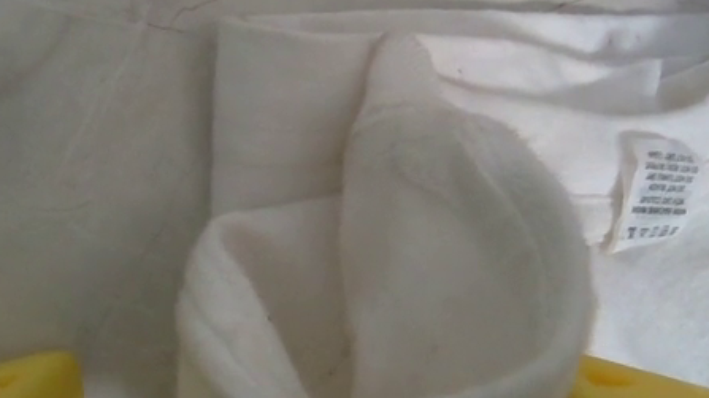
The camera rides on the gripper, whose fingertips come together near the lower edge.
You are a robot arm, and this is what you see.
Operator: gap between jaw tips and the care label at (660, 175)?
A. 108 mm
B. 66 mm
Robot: A
